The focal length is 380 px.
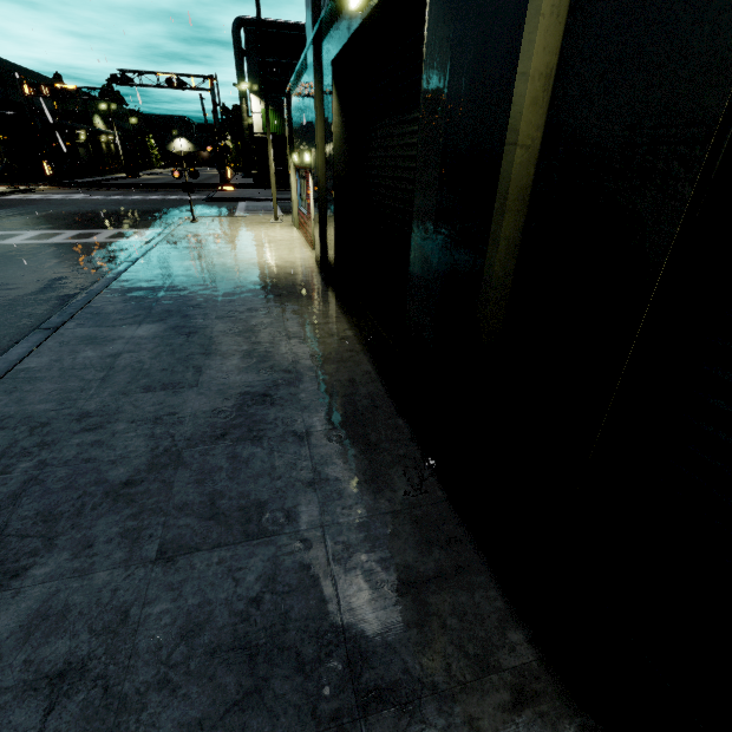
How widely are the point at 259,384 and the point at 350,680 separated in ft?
11.5

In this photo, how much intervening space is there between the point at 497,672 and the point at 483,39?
12.6ft

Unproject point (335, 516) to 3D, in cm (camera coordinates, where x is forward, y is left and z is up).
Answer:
(318, 26, -127)

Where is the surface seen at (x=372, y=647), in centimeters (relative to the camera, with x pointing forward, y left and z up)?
(233, -4, -173)

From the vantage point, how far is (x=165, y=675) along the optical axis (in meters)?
2.18

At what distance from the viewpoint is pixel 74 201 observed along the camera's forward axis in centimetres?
2713

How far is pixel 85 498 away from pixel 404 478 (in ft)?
9.21

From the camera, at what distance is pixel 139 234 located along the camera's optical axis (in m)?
16.1

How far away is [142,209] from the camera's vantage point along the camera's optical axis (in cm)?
2374

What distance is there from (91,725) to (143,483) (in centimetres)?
178

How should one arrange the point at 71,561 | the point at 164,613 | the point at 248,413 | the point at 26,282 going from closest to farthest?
the point at 164,613
the point at 71,561
the point at 248,413
the point at 26,282

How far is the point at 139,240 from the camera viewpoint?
49.0ft

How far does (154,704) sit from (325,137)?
32.3 feet

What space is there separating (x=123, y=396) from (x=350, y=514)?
337 cm

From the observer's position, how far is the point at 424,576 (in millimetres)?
2731

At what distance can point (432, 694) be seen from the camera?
6.98ft

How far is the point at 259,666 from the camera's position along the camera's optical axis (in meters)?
2.23

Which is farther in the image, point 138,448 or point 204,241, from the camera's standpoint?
point 204,241

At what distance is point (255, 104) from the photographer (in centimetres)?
4272

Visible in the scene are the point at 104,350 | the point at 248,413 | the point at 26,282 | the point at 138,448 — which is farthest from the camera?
the point at 26,282

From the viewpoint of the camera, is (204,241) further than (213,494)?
Yes

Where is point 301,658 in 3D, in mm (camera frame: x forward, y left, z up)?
(2271, 388, -1750)

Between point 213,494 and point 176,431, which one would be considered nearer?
point 213,494
